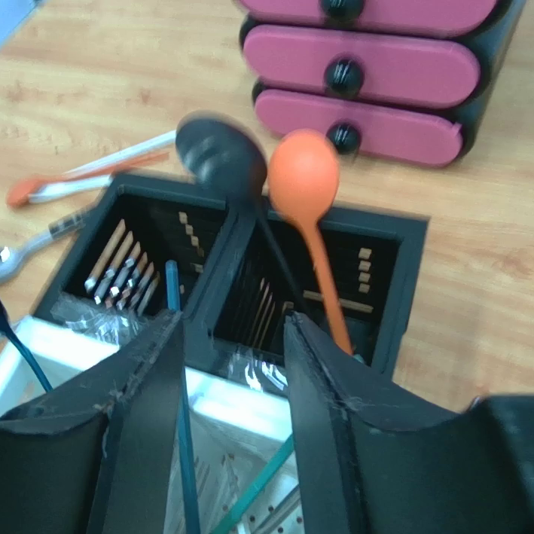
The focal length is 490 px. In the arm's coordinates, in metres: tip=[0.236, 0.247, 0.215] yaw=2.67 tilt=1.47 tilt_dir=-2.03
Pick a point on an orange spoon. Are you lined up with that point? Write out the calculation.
Orange spoon: at (304, 166)
Spot straight below the gripper: (269, 401)
Offset right in the image ≈ 0.027 m
Offset up in the image ≈ 0.105 m
Image right, in the arm's axes = (cos(yaw), sin(yaw)) = (cos(2.67), sin(2.67)) = (-0.891, 0.454)
Image up, in the arm's axes = (-sin(yaw), cos(yaw)) = (-0.454, -0.891)
Move = offset right * image right + offset up * image up = 0.027 * (-0.891, 0.454) + 0.105 * (-0.454, -0.891) = (-0.072, -0.081) m
Target = tip + move = (0.236, 0.247) + (-0.072, -0.081) = (0.164, 0.166) m
Distance to move = sqrt((-0.072)^2 + (-0.081)^2) = 0.108 m
Lined up (within 0.02 m)? 0.108 >= 0.02, so no
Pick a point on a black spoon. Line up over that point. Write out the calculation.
Black spoon: at (221, 155)
Spot straight below the gripper: (269, 401)
Offset right in the image ≈ -0.014 m
Offset up in the image ≈ 0.118 m
Image right, in the arm's axes = (cos(yaw), sin(yaw)) = (cos(2.67), sin(2.67)) = (-0.891, 0.454)
Image up, in the arm's axes = (-sin(yaw), cos(yaw)) = (-0.454, -0.891)
Move = offset right * image right + offset up * image up = -0.014 * (-0.891, 0.454) + 0.118 * (-0.454, -0.891) = (-0.041, -0.111) m
Target = tip + move = (0.236, 0.247) + (-0.041, -0.111) = (0.195, 0.136) m
Distance to move = sqrt((-0.041)^2 + (-0.111)^2) = 0.118 m
Lined up already (within 0.02 m)? 0.118 >= 0.02, so no
